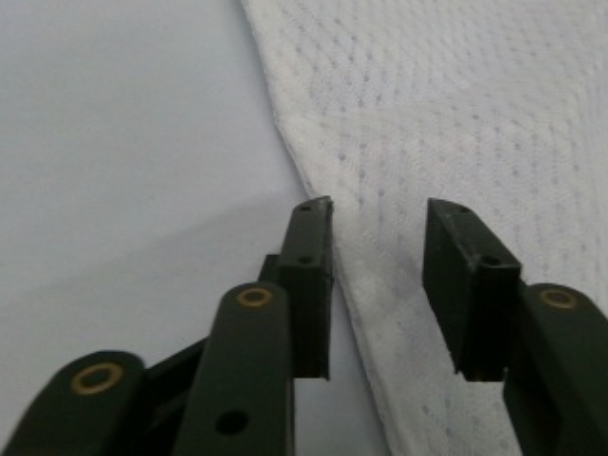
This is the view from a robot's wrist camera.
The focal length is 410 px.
camera range to point (299, 401) ... 10.3 cm.
point (601, 276) camera range ... 12.1 cm.
depth reading for point (16, 130) ... 11.1 cm.
further back: point (544, 109) or point (310, 175) ... Point (544, 109).
point (259, 71) observed depth ... 12.9 cm.
point (472, 101) distance from lens ... 14.1 cm.
Distance (point (259, 71), point (16, 130)) ... 6.7 cm.
